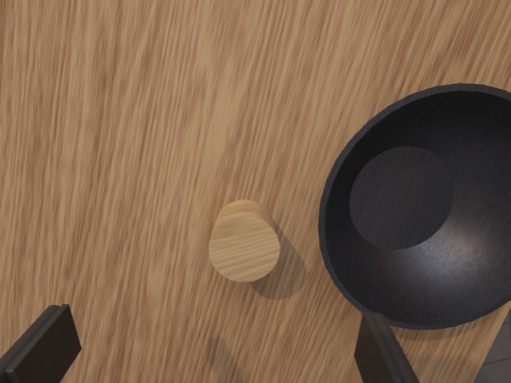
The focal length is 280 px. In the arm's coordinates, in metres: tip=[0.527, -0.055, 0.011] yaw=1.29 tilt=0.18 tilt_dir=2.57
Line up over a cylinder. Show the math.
Cylinder: at (243, 242)
Going straight down, the gripper lands at: (224, 272)
Offset right in the image ≈ 0.010 m
Offset up in the image ≈ 0.016 m
Image right, in the arm's axes = (cos(yaw), sin(yaw)) = (cos(1.29), sin(1.29)) = (0.277, 0.961)
Image up, in the arm's axes = (-sin(yaw), cos(yaw)) = (-0.961, 0.277)
Move = offset right * image right + offset up * image up = 0.010 * (0.277, 0.961) + 0.016 * (-0.961, 0.277) = (-0.013, 0.014) m
Target = tip + move = (0.527, -0.055) + (-0.013, 0.014) = (0.514, -0.041) m
Length of the move = sqrt((-0.013)^2 + 0.014^2) = 0.019 m
Lined up already (within 0.02 m)? 0.019 < 0.02, so yes
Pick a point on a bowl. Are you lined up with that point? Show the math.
Bowl: at (424, 209)
Going straight down, the gripper lands at: (224, 272)
Offset right in the image ≈ 0.118 m
Offset up in the image ≈ 0.026 m
Image right, in the arm's axes = (cos(yaw), sin(yaw)) = (cos(1.29), sin(1.29)) = (0.277, 0.961)
Image up, in the arm's axes = (-sin(yaw), cos(yaw)) = (-0.961, 0.277)
Move = offset right * image right + offset up * image up = 0.118 * (0.277, 0.961) + 0.026 * (-0.961, 0.277) = (0.008, 0.121) m
Target = tip + move = (0.527, -0.055) + (0.008, 0.121) = (0.535, 0.066) m
Length of the move = sqrt(0.008^2 + 0.121^2) = 0.121 m
Lined up (within 0.02 m)? 0.121 >= 0.02, so no
